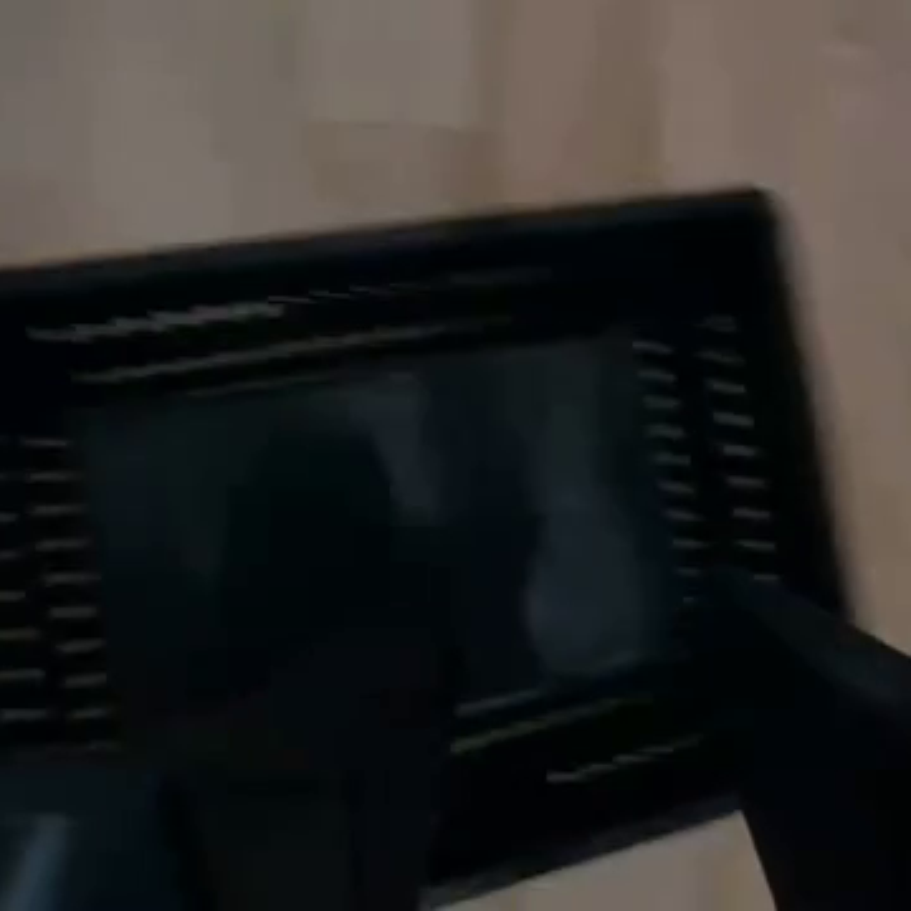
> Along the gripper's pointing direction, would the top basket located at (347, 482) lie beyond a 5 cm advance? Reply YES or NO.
YES
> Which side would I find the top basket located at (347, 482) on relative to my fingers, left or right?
left
